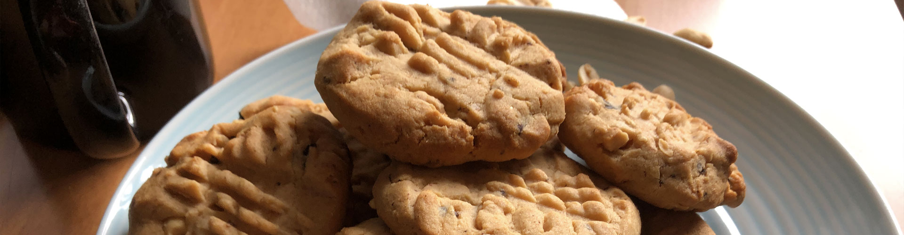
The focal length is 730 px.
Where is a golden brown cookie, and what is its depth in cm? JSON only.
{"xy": [651, 146], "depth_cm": 20.3}
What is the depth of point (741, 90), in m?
0.280
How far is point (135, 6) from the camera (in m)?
0.231
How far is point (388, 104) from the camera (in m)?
0.186
